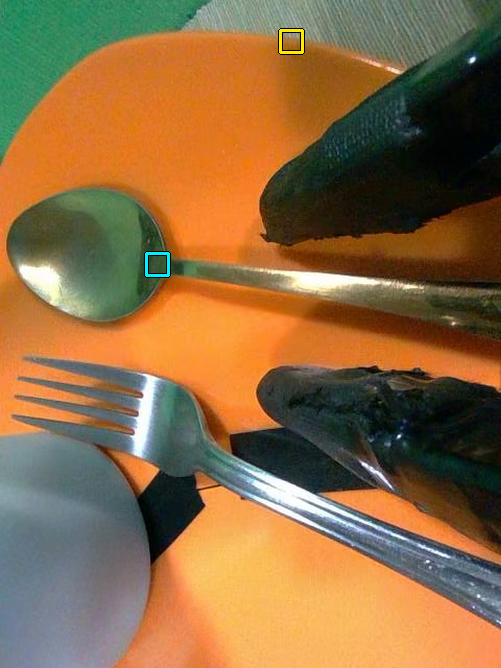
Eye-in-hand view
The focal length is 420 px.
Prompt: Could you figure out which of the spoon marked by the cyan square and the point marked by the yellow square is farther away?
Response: spoon marked by the cyan square

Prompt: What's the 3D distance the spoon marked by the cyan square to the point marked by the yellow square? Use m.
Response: 0.066

